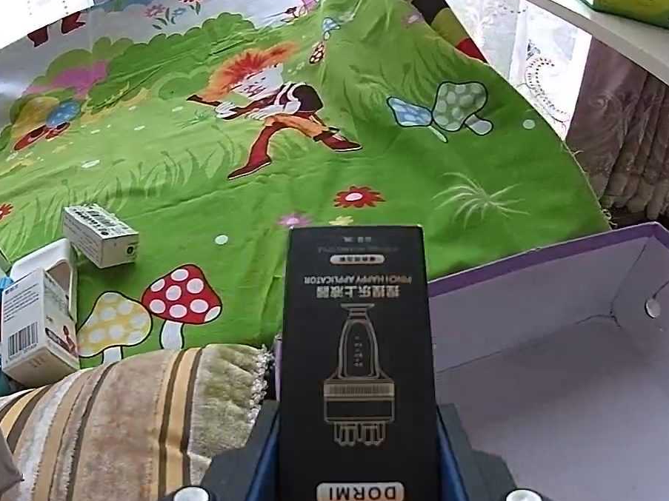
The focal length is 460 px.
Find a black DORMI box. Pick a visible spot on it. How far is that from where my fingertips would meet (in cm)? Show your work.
Where the fingertips would meet: pixel (364, 420), depth ≈ 12.9 cm
Black DORMI box: pixel (359, 377), depth ≈ 10.7 cm
Ahead = object depth - fingertip depth = 10.7 - 12.9 = -2.2 cm
Right of the fingertips ≈ -0.1 cm
Down from the fingertips ≈ -1.7 cm
Straight-line distance = √(ahead² + right² + down²) = √((-2.2)² + (-0.1)² + (-1.7)²) = 2.8 cm
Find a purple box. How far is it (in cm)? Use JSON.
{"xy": [627, 394], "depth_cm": 33.1}
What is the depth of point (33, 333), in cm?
22.2
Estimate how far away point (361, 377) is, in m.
0.107
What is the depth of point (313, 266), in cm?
11.9
